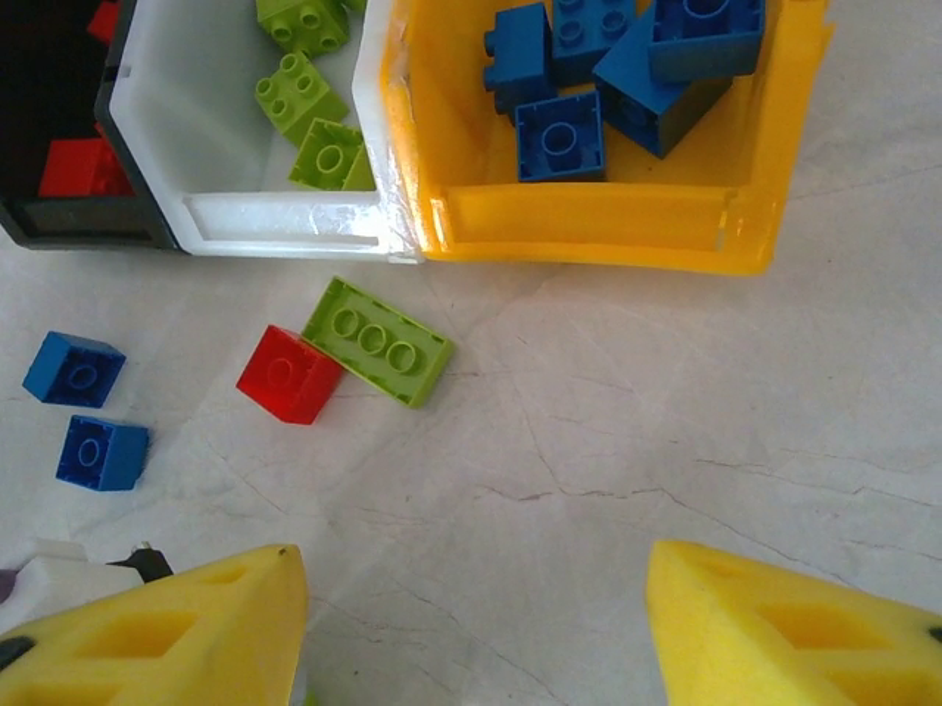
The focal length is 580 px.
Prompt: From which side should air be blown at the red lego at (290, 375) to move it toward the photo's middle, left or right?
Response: left

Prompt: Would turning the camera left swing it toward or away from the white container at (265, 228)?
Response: toward

